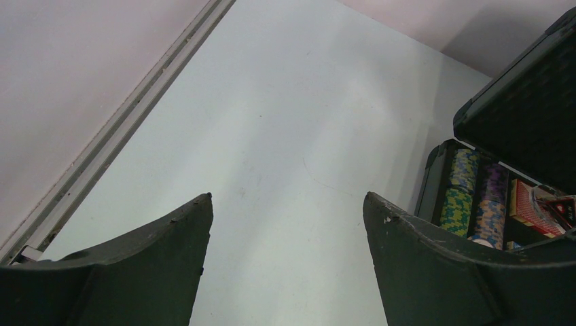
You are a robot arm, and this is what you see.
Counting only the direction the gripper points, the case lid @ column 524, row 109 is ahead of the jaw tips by 0.23 m.
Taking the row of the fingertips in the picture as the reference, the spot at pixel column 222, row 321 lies below it.
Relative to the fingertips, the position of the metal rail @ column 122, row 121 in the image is higher.
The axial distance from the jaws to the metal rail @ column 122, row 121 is 0.24 m.
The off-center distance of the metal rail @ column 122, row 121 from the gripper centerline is 0.24 m left.
